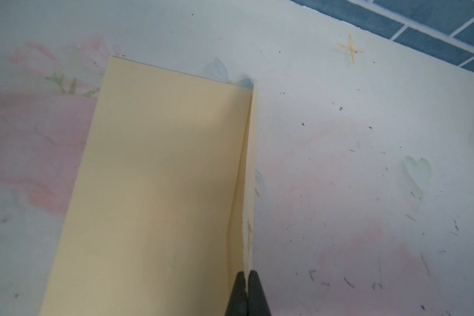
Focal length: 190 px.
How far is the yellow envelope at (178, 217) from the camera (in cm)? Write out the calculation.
True size ≈ 11.1 cm
Endpoints: (72, 194), (251, 233)
Size in pixels = sqrt((251 - 72)^2 + (233 - 194)^2) = 183 px
Depth = focal length * true size / size in pixels = 190 * 11.1 / 183 = 11.5 cm
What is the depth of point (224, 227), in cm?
12.7
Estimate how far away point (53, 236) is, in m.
0.104
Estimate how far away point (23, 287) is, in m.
0.096
